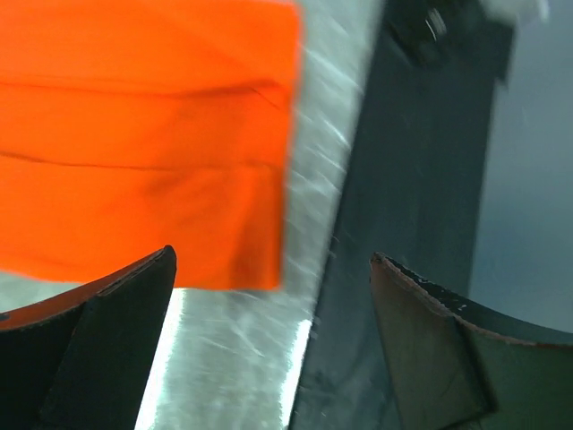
(1) Range to the dark rail at (421, 179)?
a) 29.0 centimeters
b) 15.0 centimeters
c) 7.7 centimeters
Solution: a
(2) What's the z-distance of point (122, 152) from the camera?
a) 38.3 centimeters
b) 19.4 centimeters
c) 13.8 centimeters
d) 27.3 centimeters
Solution: d
(3) Tell me whether point (220, 282) is closer to the camera than point (478, 377).
a) Yes
b) No
Solution: b
(4) Estimate how far from the lens the cloth at (143, 134) is.
a) 27.7 centimeters
b) 42.9 centimeters
Solution: a
(5) how far away is point (519, 53) from the camera in this shot
a) 22.1 centimeters
b) 44.2 centimeters
c) 31.3 centimeters
Solution: c
(6) How far is point (162, 59) from me, looking through this camera?
a) 28.6 centimeters
b) 62.1 centimeters
Solution: a
(7) Estimate the camera's range to point (526, 257).
a) 28.9 centimeters
b) 58.0 centimeters
c) 116.4 centimeters
Solution: a
